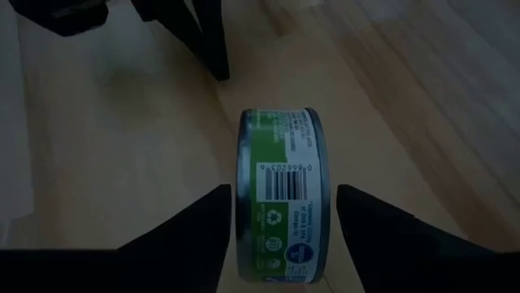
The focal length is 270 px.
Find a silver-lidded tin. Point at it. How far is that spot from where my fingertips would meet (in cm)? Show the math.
Where the fingertips would meet: at (288, 193), depth ≈ 10.9 cm
Silver-lidded tin: at (282, 163), depth ≈ 9.7 cm
Forward = object depth - fingertip depth = 9.7 - 10.9 = -1.2 cm
Right of the fingertips ≈ -0.3 cm
Down from the fingertips ≈ -1.3 cm
Total distance = √(forward² + right² + down²) = √((-1.2)² + (-0.3)² + (-1.3)²) = 1.8 cm
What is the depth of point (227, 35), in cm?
23.1
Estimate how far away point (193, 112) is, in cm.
19.8
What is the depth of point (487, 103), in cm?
21.5
